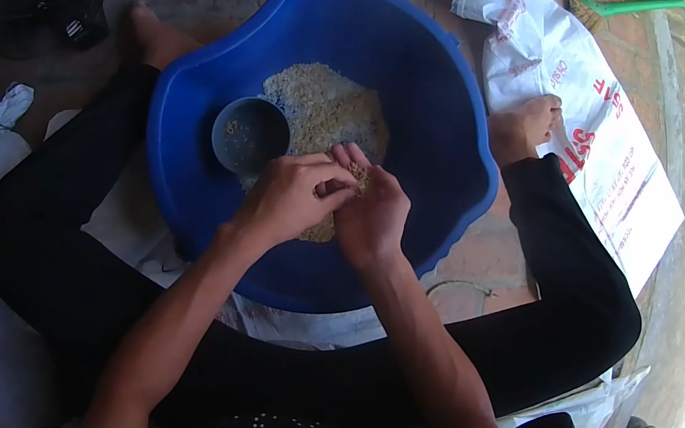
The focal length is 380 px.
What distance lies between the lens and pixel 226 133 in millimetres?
590

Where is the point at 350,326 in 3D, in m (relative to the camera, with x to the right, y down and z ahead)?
(0.015, 0.212, 0.690)

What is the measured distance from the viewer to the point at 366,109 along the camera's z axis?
0.642m

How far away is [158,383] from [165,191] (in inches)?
9.17

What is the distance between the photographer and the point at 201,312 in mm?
364

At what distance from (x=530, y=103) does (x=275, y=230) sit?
0.566 m

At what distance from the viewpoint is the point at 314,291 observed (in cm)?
49.3

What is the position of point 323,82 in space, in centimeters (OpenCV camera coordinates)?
(-3.2, -22.9, 62.6)

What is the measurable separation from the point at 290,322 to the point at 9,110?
650mm

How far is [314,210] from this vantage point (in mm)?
415

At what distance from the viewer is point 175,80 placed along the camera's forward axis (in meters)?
0.426

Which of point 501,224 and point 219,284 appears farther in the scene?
point 501,224

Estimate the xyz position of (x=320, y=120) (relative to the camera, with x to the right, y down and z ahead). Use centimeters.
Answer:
(-3.7, -16.1, 63.5)

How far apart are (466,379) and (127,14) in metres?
0.780

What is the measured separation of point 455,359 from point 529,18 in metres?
0.622

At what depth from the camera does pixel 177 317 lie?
1.124ft

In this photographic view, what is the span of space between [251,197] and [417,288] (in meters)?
0.210

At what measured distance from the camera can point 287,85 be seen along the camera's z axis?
61.7cm

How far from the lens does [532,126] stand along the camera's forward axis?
2.027 feet
